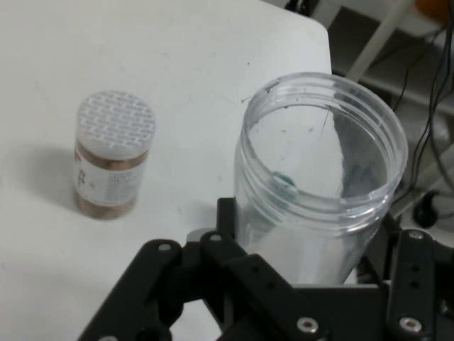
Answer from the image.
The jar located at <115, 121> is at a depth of 0.354 metres.
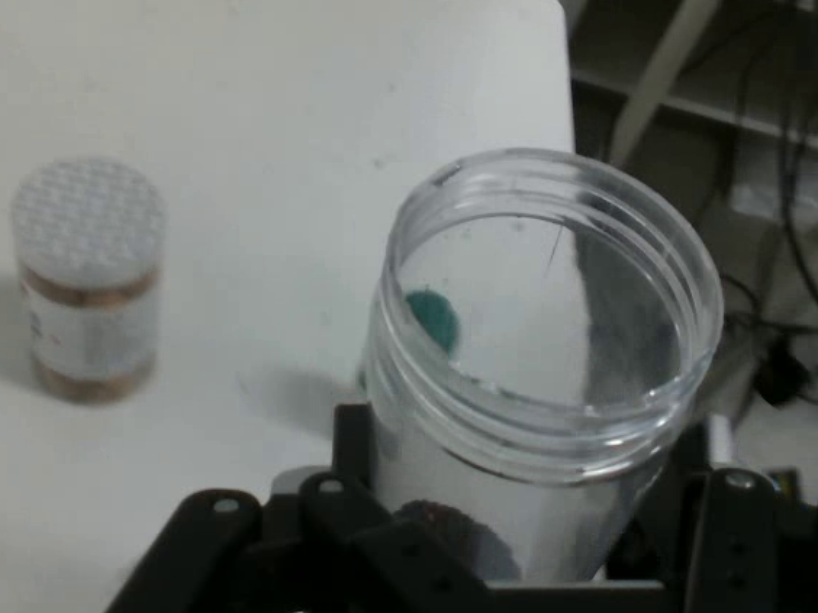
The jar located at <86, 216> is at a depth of 0.376 metres.
